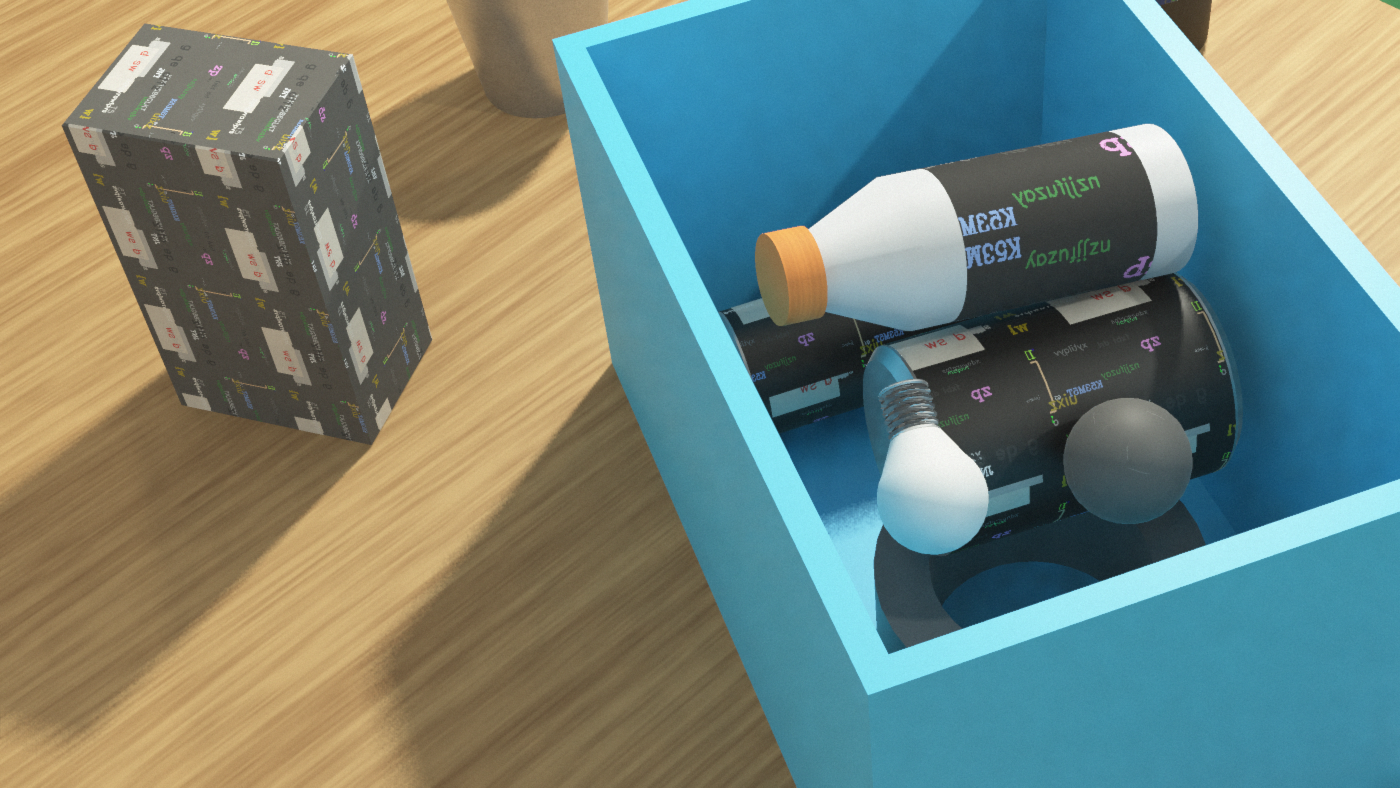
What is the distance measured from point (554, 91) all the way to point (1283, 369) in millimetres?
401

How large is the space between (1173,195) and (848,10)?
156mm

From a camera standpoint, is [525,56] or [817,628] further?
[525,56]

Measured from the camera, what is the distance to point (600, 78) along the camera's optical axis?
696 mm

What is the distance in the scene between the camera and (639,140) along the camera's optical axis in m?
0.747

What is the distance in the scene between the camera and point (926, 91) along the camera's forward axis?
2.549 feet

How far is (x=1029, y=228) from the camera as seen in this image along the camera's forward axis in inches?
24.79

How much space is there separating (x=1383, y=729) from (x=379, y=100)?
1.846 ft

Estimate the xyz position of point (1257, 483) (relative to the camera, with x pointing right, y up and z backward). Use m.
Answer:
(0.199, -0.032, -0.713)

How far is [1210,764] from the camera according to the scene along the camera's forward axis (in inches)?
23.91

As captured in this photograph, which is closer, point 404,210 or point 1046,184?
point 1046,184

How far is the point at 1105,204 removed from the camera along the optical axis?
2.088ft

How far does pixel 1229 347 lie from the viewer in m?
0.658

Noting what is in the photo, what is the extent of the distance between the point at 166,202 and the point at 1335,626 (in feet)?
1.444

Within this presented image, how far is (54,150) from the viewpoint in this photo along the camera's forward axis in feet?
3.178

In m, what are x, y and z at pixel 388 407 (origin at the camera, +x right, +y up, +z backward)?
(-0.129, -0.006, -0.828)

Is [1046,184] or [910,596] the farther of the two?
[910,596]
